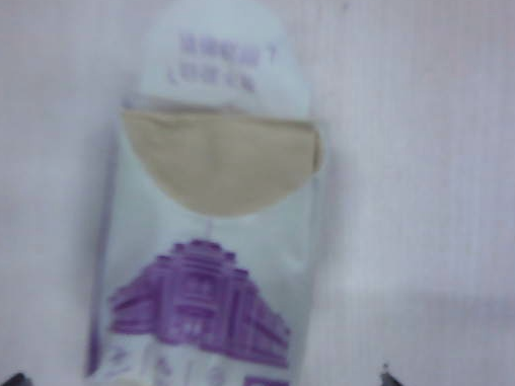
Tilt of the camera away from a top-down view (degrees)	6
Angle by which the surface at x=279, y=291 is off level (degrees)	2
